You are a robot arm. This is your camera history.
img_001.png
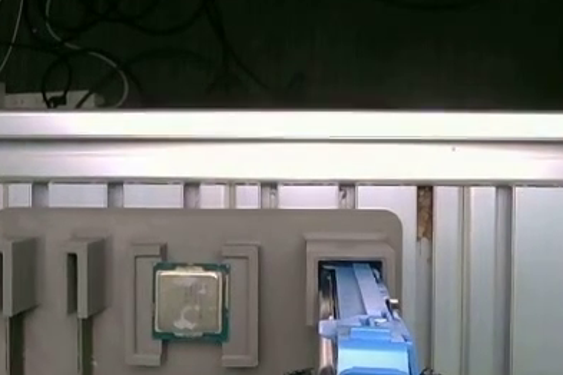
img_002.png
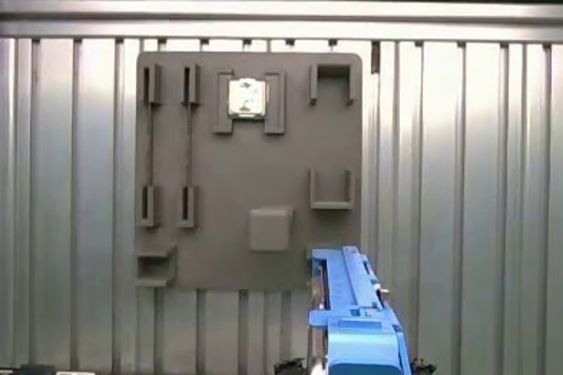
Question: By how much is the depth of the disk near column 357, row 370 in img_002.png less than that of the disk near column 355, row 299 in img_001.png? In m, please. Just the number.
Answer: 0.056

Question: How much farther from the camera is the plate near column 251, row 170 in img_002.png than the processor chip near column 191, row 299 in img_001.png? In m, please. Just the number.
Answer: 0.249

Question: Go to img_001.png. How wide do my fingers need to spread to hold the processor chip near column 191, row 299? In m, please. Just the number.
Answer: 0.037

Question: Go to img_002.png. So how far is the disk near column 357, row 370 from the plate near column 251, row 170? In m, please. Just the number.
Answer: 0.394

